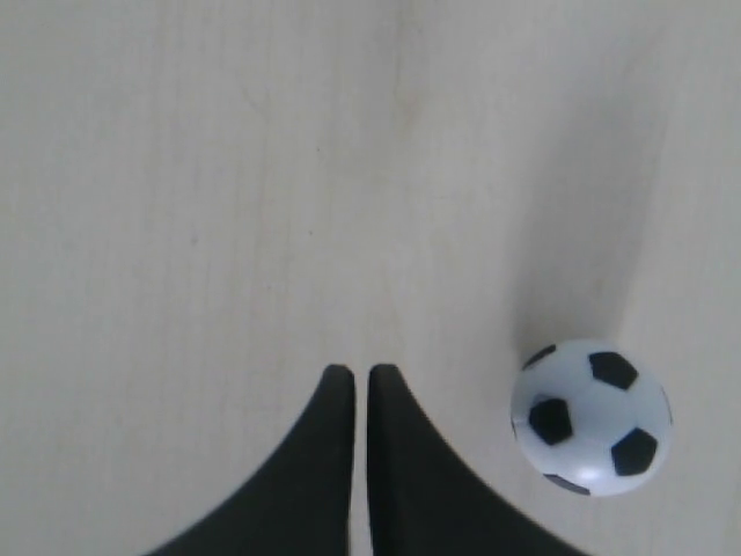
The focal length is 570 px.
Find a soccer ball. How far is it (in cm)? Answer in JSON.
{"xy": [592, 417], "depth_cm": 12.0}
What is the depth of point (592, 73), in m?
0.144
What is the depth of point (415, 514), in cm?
6.7
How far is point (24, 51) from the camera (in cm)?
12.5
